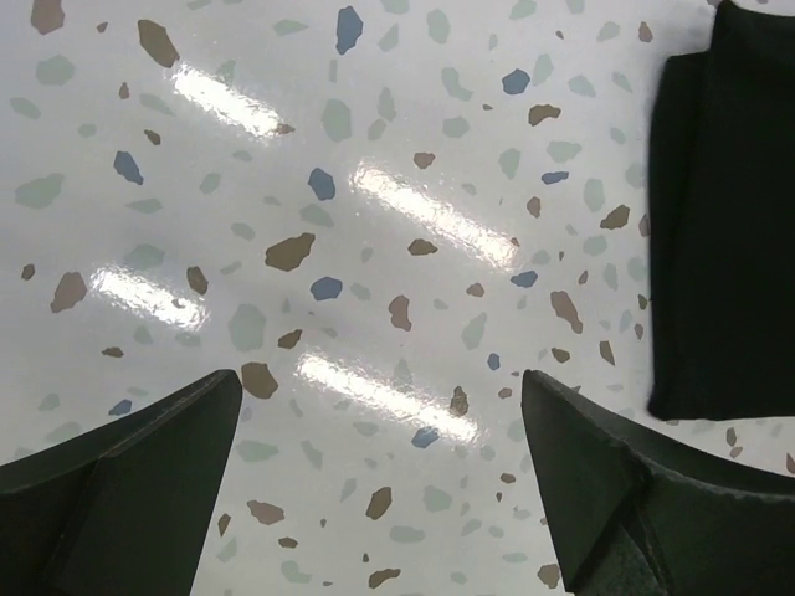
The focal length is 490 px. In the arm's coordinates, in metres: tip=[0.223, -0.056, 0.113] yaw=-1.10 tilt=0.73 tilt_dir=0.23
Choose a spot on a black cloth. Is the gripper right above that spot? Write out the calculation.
Black cloth: pixel (722, 139)
Where the gripper would land: (343, 321)
Offset right in the image ≈ 0.215 m
Offset up in the image ≈ 0.101 m
Image right, in the arm's axes = (cos(yaw), sin(yaw)) = (cos(-1.10), sin(-1.10)) = (0.454, -0.891)
Image up, in the arm's axes = (-sin(yaw), cos(yaw)) = (0.891, 0.454)
Move = offset right · image right + offset up · image up = 0.215 · (0.454, -0.891) + 0.101 · (0.891, 0.454) = (0.188, -0.146) m
Goal = tip + move = (0.223, -0.056) + (0.188, -0.146) = (0.411, -0.202) m
Distance to move = √(0.188² + (-0.146)²) = 0.238 m
Lined up (within 0.02 m)? 0.238 ≥ 0.02, so no
